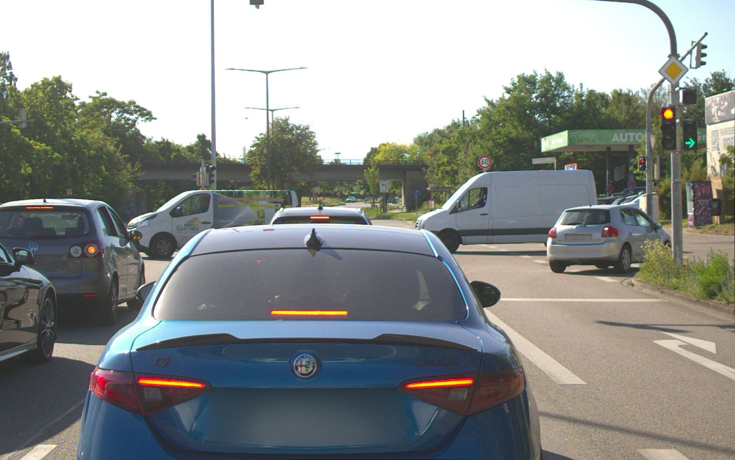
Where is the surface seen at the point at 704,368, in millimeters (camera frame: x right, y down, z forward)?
(3239, 1358, 12521)

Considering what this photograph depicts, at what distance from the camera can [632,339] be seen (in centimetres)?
1531

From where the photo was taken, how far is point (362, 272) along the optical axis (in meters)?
5.21

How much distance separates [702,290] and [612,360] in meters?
8.25

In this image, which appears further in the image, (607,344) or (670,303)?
(670,303)

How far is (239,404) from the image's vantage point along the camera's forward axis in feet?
15.0

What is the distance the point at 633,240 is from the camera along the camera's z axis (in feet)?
93.3

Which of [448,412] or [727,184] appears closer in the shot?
[448,412]

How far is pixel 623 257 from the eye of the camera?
2808cm

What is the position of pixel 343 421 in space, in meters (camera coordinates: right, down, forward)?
(-0.08, 0.69, 4.67)

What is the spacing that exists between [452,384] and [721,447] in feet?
14.4

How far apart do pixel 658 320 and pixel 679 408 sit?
26.1 ft

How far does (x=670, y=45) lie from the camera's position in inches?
968

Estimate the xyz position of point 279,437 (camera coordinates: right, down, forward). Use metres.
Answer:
(-0.30, 0.74, 4.61)

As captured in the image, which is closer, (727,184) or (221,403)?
(221,403)

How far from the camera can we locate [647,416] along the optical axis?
9.64 m

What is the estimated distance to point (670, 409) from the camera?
33.0 feet

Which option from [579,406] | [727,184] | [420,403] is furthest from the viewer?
[727,184]

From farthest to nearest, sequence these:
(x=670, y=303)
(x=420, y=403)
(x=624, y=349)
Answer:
(x=670, y=303) > (x=624, y=349) > (x=420, y=403)

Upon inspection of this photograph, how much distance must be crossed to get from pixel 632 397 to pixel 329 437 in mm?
6579

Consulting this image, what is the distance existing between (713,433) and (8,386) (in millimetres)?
5735

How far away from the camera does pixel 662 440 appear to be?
8655 millimetres

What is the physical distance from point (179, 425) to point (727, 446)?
4.94m
